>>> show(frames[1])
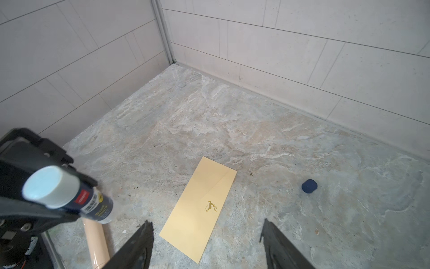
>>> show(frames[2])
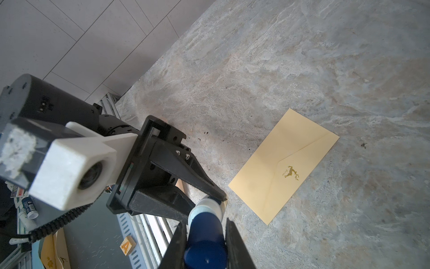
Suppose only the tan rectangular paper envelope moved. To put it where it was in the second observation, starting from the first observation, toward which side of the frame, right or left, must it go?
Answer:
right
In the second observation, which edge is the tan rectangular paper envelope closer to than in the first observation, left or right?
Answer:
right
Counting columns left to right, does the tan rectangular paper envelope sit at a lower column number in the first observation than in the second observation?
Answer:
yes
